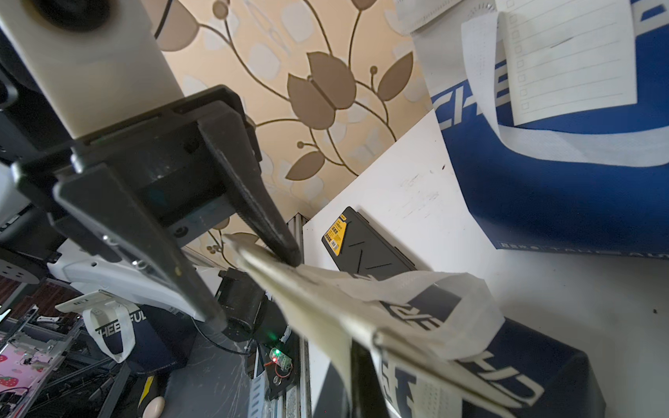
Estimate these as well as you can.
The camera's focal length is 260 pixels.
Q1. Find the distance between the spot at (x=613, y=38) and the camera. A rough figure will do.
A1. It's about 151 millimeters away.

Q2. Is the spot at (x=449, y=75) further away from the camera than the spot at (x=375, y=137)? True or false?
A2. false

Q3. Depth reading at the spot at (x=177, y=44)? A rough figure will do.
A3. The depth is 530 millimeters.

Q4. How far from the camera would you say the spot at (x=344, y=378) is? A rough figure will do.
A4. 73 millimeters, roughly.

Q5. Please report the distance between the lens and the spot at (x=486, y=12). A rough figure will do.
A5. It's roughly 193 millimeters from the lens.

